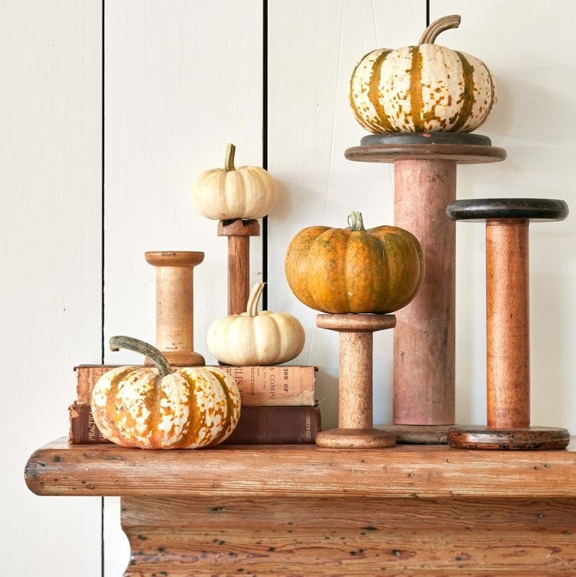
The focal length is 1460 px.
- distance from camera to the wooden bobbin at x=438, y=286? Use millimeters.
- 1218 mm
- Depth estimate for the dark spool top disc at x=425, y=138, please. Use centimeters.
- 119.1 cm
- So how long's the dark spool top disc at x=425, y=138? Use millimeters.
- 105 mm
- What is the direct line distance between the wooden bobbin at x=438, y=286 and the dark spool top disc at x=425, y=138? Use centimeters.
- 12.4 cm
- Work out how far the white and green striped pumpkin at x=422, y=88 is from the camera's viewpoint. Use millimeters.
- 1175 mm
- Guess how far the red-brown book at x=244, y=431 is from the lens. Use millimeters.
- 1178 mm
